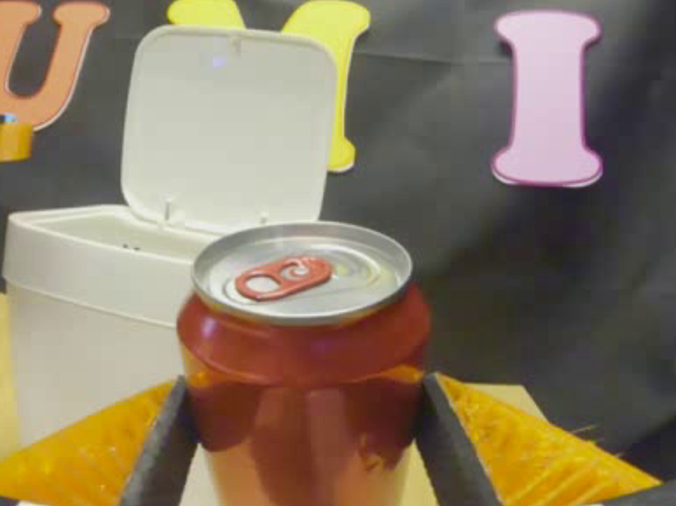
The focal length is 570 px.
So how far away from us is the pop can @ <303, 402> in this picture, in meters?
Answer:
0.115 meters or so.
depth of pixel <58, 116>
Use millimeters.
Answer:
I'd estimate 901 millimeters.
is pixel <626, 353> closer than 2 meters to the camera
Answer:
Yes
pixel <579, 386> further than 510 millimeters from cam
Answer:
Yes
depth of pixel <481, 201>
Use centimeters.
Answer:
It's 81.2 centimeters away.
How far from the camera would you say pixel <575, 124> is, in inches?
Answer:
Looks like 29.8 inches.
